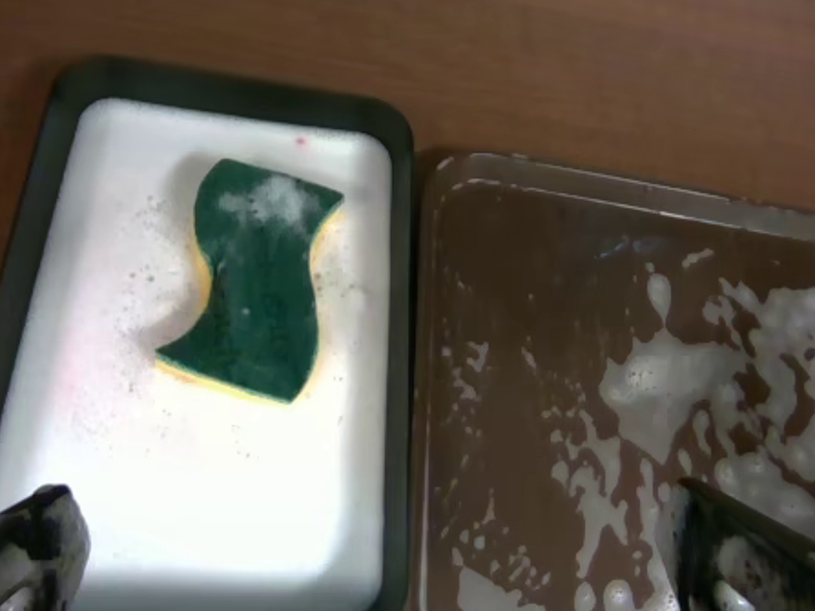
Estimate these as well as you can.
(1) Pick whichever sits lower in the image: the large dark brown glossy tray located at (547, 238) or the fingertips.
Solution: the fingertips
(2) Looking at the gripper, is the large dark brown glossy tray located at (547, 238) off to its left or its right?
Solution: right
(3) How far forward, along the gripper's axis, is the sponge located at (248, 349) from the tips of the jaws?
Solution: about 6.6 inches
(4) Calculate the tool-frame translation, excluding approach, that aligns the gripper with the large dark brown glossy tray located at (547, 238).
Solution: right by 4.2 inches, down by 2.1 inches
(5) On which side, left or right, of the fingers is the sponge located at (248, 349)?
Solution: left
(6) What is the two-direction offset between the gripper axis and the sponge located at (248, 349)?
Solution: left by 2.3 inches, down by 2.7 inches
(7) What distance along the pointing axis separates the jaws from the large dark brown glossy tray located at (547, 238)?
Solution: about 11.1 inches
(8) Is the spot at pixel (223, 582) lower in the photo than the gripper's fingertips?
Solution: yes
